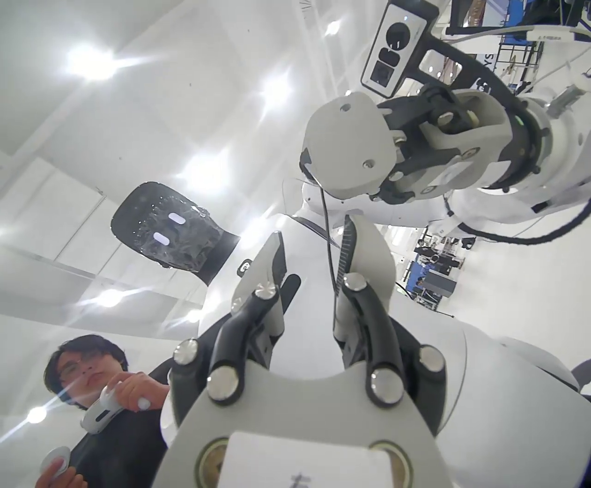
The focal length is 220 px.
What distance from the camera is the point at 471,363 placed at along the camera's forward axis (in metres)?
0.289

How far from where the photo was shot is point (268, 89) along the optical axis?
3.728 metres

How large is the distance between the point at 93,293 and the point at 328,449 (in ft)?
16.723

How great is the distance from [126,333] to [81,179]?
304.1cm

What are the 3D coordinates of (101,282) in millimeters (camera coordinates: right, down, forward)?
(-3400, 842, 3562)

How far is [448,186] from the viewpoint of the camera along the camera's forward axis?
0.159 metres

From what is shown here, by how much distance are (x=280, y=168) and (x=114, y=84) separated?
2.879m

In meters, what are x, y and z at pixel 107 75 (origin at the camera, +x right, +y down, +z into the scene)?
(-2.442, -2.021, 2.541)

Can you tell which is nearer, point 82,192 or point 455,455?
point 455,455

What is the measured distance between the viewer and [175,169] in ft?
11.541

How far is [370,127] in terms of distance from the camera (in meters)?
0.112

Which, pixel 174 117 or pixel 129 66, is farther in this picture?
pixel 174 117

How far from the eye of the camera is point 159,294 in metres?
4.202

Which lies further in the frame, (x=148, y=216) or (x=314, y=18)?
(x=314, y=18)

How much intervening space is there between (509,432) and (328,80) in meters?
5.224

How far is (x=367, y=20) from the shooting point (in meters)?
4.145

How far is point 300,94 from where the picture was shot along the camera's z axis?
4098mm
